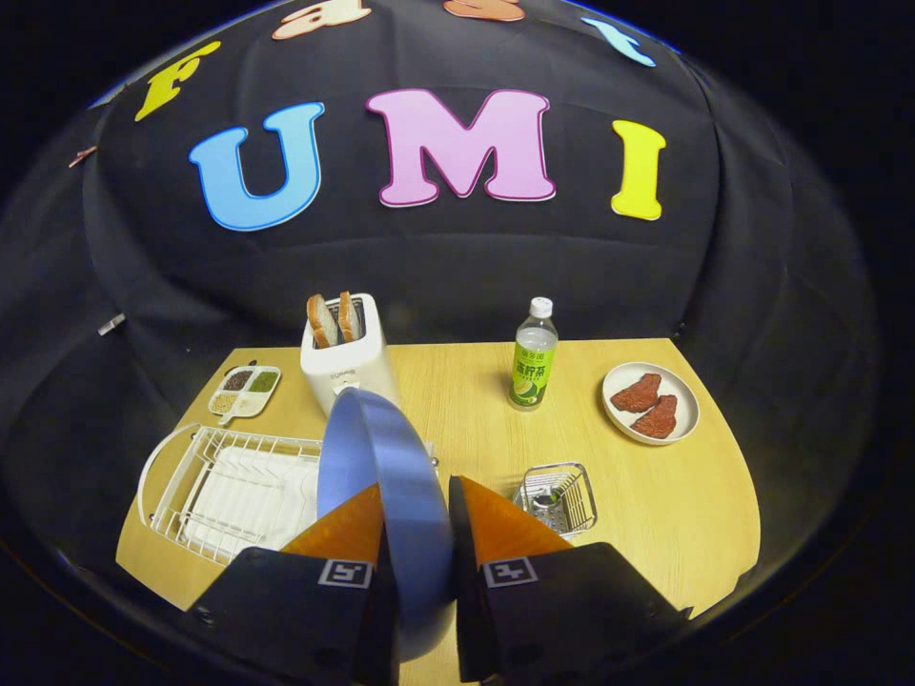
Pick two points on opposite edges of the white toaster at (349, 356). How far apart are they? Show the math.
Actual span ~ 12.0 cm
Opposite edges: (301, 369), (385, 348)
Span in pixels = sqrt((385 - 301)**2 + (369 - 348)**2) = 87 px
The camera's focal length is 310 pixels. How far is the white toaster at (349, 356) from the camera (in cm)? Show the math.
Distance = focal length * actual span / span in pixels = 310 * 12.0 / 87 = 42.8 cm
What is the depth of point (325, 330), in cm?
44.3
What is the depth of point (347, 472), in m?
0.223
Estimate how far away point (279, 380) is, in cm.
60.9
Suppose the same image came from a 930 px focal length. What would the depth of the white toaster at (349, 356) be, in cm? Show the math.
Distance = focal length * actual span / span in pixels = 930 * 12.0 / 87 = 128.3 cm
